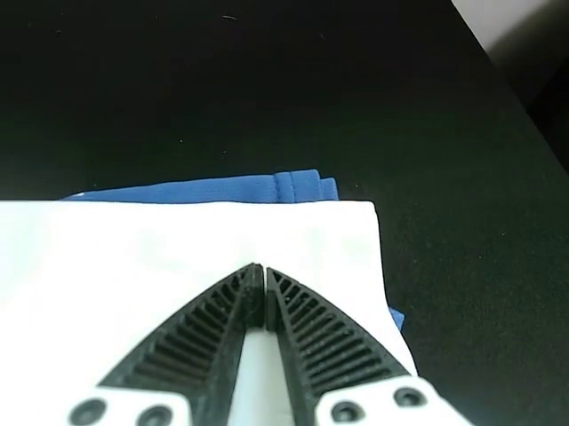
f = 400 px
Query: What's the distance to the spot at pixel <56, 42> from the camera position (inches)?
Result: 8.2 in.
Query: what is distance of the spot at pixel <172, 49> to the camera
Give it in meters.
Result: About 0.227 m.
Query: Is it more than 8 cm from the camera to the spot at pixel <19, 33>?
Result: yes
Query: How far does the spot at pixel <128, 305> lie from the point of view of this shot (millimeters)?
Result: Around 139 mm.
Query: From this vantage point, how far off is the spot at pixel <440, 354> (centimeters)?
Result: The depth is 19.9 cm.
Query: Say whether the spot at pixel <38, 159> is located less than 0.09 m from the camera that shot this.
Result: no
